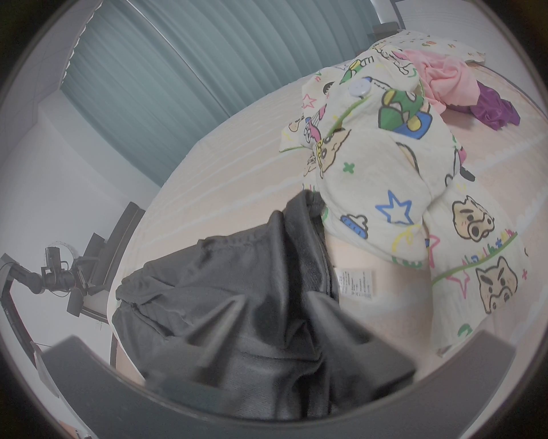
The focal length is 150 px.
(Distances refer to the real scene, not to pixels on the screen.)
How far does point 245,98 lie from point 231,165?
4.273 ft

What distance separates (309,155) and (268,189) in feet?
0.261

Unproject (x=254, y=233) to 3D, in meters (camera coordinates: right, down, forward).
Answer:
(-0.023, 0.017, 0.176)

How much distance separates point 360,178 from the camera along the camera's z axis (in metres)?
0.082

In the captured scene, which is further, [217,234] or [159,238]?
[159,238]

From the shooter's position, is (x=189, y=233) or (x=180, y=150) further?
(x=180, y=150)

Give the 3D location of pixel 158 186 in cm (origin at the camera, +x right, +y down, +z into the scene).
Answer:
(-184.6, -53.1, 197.4)

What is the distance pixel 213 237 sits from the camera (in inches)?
8.04

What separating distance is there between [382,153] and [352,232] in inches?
2.15

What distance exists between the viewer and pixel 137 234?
56.4 centimetres

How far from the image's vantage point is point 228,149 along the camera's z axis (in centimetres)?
42.5

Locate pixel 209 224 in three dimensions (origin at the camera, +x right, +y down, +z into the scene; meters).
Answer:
(-0.106, 0.007, 0.235)

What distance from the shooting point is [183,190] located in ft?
1.452

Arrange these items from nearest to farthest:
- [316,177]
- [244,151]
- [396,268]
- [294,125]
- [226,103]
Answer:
1. [396,268]
2. [316,177]
3. [294,125]
4. [244,151]
5. [226,103]

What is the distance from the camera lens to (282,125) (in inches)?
12.76

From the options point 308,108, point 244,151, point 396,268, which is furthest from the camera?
point 244,151

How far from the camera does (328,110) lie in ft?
0.325

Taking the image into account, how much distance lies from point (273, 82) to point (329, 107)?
1.457 meters

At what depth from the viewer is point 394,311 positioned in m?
0.069

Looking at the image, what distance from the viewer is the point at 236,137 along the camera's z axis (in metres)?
0.472

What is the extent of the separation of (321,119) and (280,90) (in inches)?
39.25

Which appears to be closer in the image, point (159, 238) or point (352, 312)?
point (352, 312)

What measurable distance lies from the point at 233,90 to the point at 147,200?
1.888 meters
